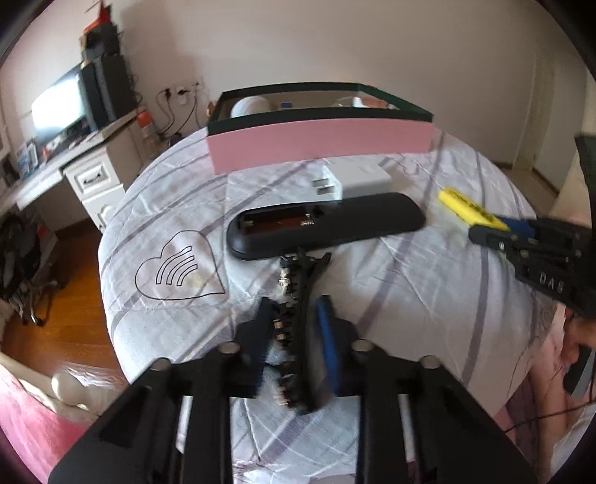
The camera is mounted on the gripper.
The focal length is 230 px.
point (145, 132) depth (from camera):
0.845 m
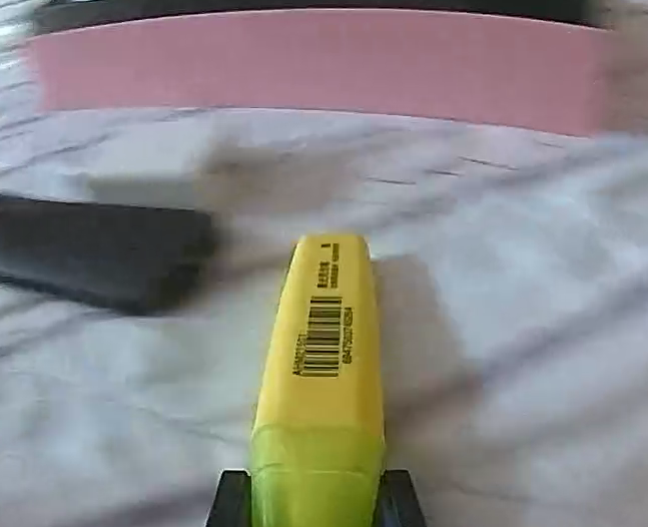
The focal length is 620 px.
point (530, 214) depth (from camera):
0.179 m
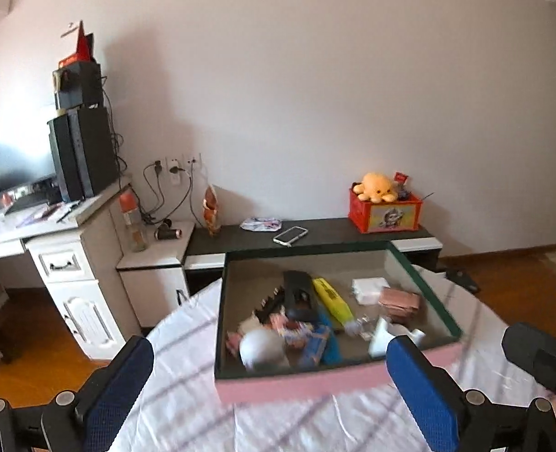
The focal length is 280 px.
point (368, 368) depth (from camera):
0.245 m
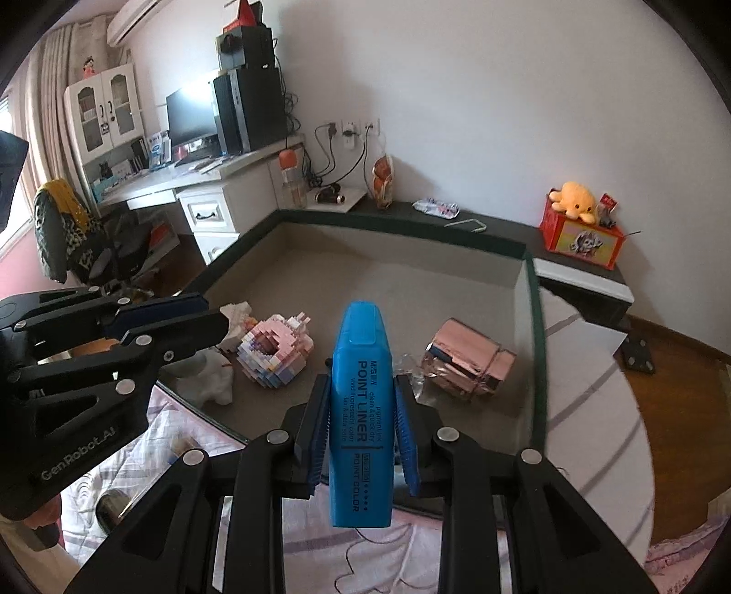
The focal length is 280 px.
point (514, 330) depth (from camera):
0.220 m
